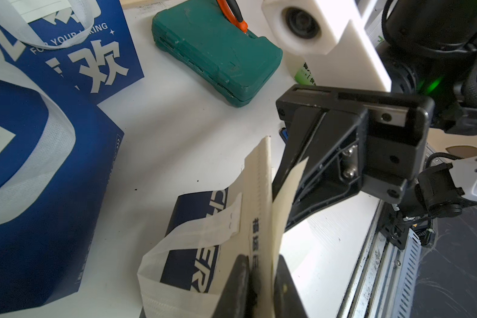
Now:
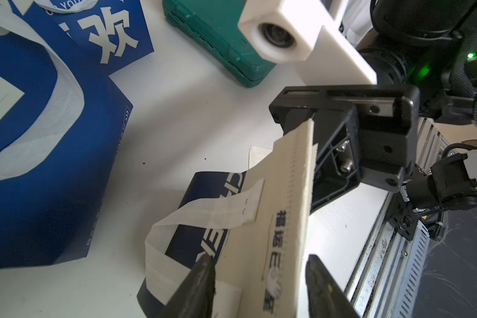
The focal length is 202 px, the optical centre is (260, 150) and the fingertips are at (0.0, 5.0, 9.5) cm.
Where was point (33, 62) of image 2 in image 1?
[24, 104]
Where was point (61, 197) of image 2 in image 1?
[52, 235]
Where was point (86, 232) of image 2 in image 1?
[77, 267]
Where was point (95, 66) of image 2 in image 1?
[86, 101]
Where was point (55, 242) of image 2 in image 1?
[46, 282]
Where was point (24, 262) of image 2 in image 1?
[14, 307]
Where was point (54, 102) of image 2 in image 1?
[45, 140]
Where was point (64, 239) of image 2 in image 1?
[55, 277]
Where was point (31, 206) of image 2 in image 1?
[22, 248]
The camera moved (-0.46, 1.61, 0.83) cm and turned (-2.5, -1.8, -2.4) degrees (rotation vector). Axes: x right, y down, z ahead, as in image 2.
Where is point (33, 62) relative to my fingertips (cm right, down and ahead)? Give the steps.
Same point in image 1: (24, 104)
Lens distortion: small, but non-square pixels can throw off triangulation
Estimated depth ≈ 17.2 cm
Right of the camera ≈ -19.4 cm
Down from the camera ≈ -7.0 cm
From the fingertips = (right, down, depth) - fingertips = (-19.4, -7.0, 17.2) - (0.0, 5.0, 9.5) = (-19.4, -12.0, 7.7) cm
Between the fingers? no
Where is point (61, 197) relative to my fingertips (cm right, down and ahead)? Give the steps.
Same point in image 1: (52, 235)
Lens distortion: small, but non-square pixels can throw off triangulation
Estimated depth ≈ 18.8 cm
Right of the camera ≈ -18.5 cm
Down from the camera ≈ 4.1 cm
From the fingertips = (right, down, depth) - fingertips = (-18.5, 4.1, 18.8) - (0.0, 5.0, 9.5) = (-18.5, -0.9, 9.3) cm
Between the fingers? no
